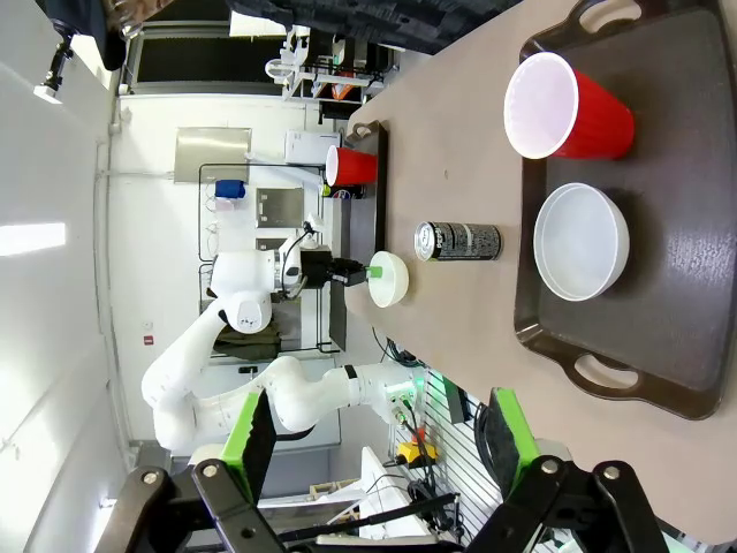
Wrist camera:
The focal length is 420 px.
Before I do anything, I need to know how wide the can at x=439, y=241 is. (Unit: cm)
Approx. 4.7 cm
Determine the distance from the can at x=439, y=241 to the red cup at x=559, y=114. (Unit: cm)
Approx. 22.4 cm
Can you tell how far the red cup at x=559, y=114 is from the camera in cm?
Approx. 34.6 cm
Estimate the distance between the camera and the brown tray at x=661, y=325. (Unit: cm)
Approx. 32.4 cm
